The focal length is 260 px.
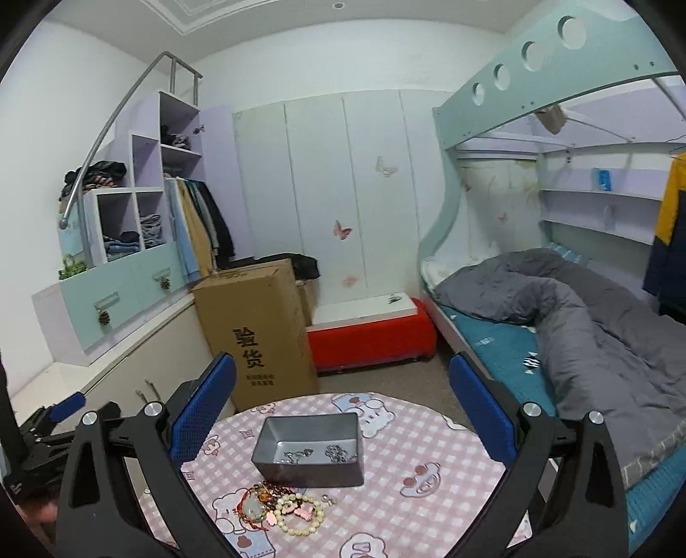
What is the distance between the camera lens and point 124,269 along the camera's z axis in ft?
2.604

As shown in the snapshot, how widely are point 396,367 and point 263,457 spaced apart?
57.19 inches

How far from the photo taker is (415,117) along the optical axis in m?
1.530

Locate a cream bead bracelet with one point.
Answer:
(299, 515)

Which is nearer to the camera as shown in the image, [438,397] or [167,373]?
[167,373]

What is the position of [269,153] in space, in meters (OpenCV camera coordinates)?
(-0.489, -0.850, 1.596)

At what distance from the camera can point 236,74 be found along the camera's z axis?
4.635 ft

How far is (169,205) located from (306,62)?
4.488 ft

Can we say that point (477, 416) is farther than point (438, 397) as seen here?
No

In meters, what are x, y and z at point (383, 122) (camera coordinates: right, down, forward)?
(0.282, -1.053, 1.545)

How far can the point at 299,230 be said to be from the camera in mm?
1748

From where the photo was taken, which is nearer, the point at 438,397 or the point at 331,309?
the point at 438,397

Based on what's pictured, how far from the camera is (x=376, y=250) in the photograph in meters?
1.789

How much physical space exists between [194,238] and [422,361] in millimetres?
1576

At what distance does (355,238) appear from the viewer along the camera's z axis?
1.768 metres

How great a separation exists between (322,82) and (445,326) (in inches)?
70.10

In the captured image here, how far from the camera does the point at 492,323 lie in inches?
44.02

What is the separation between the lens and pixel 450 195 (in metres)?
1.657
